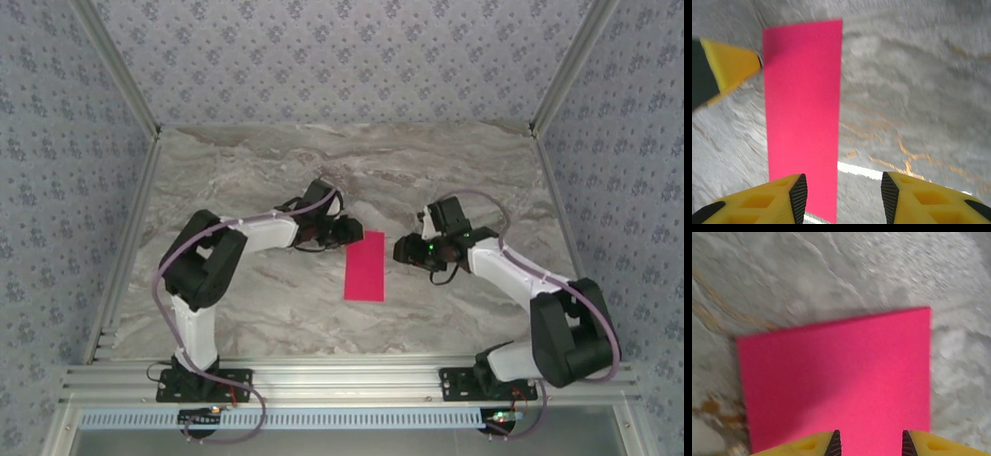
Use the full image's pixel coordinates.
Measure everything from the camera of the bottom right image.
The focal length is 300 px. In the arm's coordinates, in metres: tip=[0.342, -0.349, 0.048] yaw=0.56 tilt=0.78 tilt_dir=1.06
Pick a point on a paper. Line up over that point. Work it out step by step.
Paper: at (837, 371)
Going straight down, the gripper lands at: (824, 421)
Offset right in the picture ≈ 0.006 m
Offset up in the picture ≈ 0.019 m
Picture right, in the arm's axes = (cos(yaw), sin(yaw)) = (cos(0.56), sin(0.56)) = (0.847, 0.531)
Picture up, in the arm's axes = (-sin(yaw), cos(yaw)) = (-0.531, 0.847)
Move = offset right × picture right + offset up × picture up = 0.006 × (0.847, 0.531) + 0.019 × (-0.531, 0.847) = (-0.005, 0.019) m
Goal = tip + move = (0.342, -0.349) + (-0.005, 0.019) = (0.337, -0.330) m
Length of the move = √((-0.005)² + 0.019²) = 0.01965 m
Lined up to begin with (within 0.02 m)? 0.01965 < 0.02, so yes
